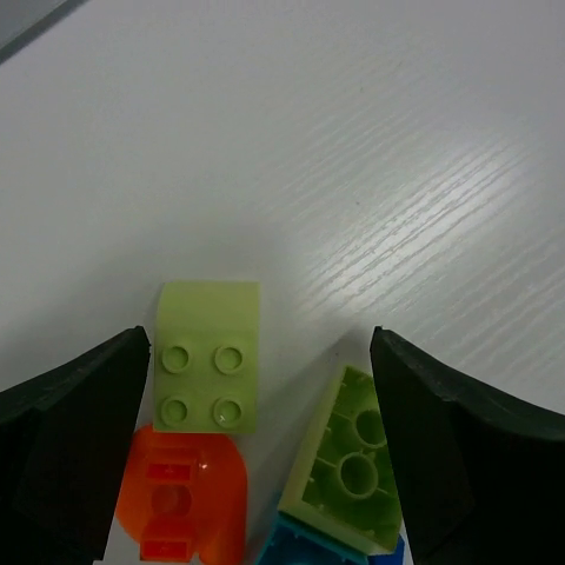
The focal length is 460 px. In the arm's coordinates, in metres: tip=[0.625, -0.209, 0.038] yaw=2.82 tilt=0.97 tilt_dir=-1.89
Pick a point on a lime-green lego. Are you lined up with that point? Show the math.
Lime-green lego: pixel (207, 318)
Going straight down, the gripper lands at: (257, 340)
Error right in the image ≈ -0.015 m
Error up in the image ≈ 0.007 m
Image right, in the arm's axes = (cos(yaw), sin(yaw)) = (cos(2.82), sin(2.82)) = (-0.949, 0.316)
Image up, in the arm's axes = (-sin(yaw), cos(yaw)) = (-0.316, -0.949)
Move = error right × image right + error up × image up = -0.015 × (-0.949, 0.316) + 0.007 × (-0.316, -0.949) = (0.012, -0.011) m
Goal = tip + move = (0.625, -0.209) + (0.012, -0.011) = (0.637, -0.220) m
Length of the move = √(0.012² + (-0.011)²) = 0.016 m
Lined up (within 0.02 m)? 0.016 < 0.02, so yes
